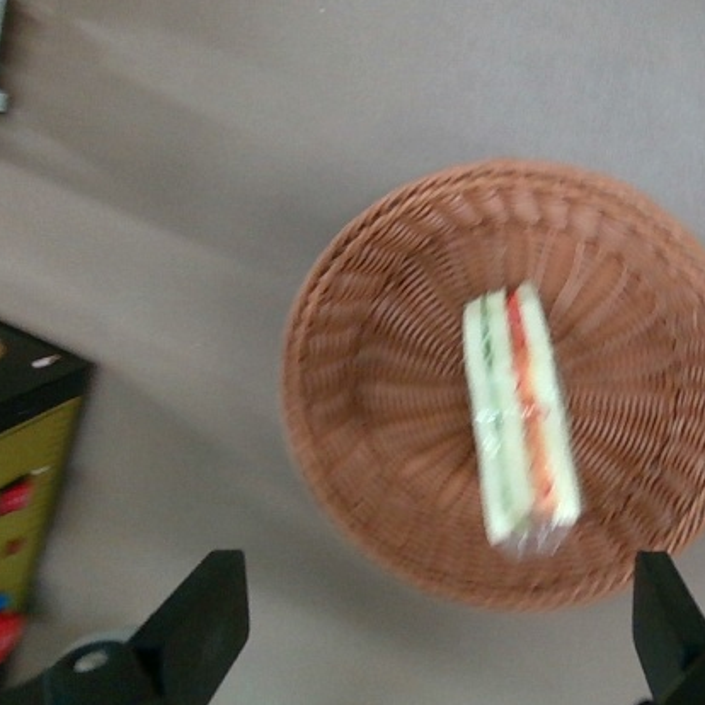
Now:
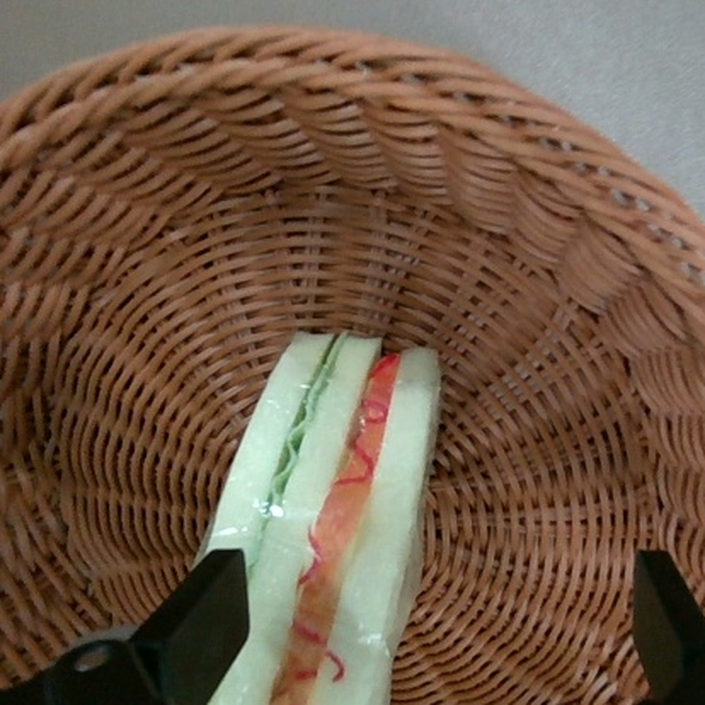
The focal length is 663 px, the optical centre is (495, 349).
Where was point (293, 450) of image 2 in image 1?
[489, 345]
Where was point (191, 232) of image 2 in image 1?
[396, 281]
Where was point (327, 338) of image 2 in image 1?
[479, 300]
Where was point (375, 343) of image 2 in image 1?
[503, 290]
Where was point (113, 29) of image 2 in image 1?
[328, 206]
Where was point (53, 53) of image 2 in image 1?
[305, 228]
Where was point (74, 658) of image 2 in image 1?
on the gripper
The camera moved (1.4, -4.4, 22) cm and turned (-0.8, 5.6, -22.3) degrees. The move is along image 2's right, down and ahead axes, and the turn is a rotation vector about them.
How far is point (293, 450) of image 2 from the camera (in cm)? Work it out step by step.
Match in image 1: (489, 345)
Lens distortion: small
Without the rotation = (489, 345) rotated by (0.8, -5.6, 22.3) degrees = (429, 321)
Disparity in x = 429 - 293 = 136 px
Pixels from centre = 429 - 495 = -66 px
Depth = (focal length * move right - pixels from centre * move ahead) / disparity = (663 * 1.4 - (-66) * 22) / 136 = (928.2 - (-1452)) / 136 = 2380.2 / 136 = 17.5 cm
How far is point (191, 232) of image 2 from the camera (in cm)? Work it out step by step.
Match in image 1: (396, 281)
Lens distortion: small
Without the rotation = (396, 281) rotated by (0.8, -5.6, 22.3) degrees = (366, 225)
Disparity in x = 366 - 191 = 175 px
Pixels from centre = 366 - 495 = -129 px
Depth = (focal length * move right - pixels from centre * move ahead) / disparity = (663 * 1.4 - (-129) * 22) / 175 = (928.2 - (-2838)) / 175 = 3766.2 / 175 = 21.5 cm
